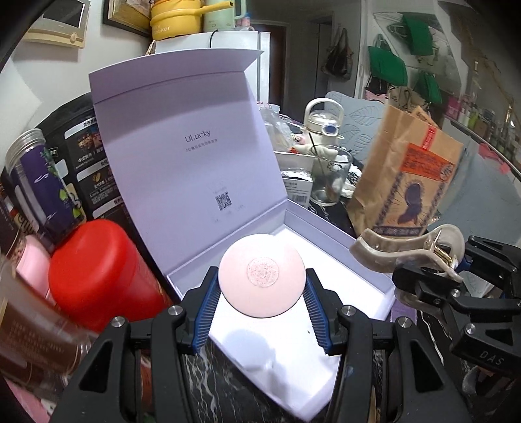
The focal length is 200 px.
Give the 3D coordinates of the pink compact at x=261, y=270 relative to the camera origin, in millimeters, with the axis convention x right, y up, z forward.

(1, -28, 107)

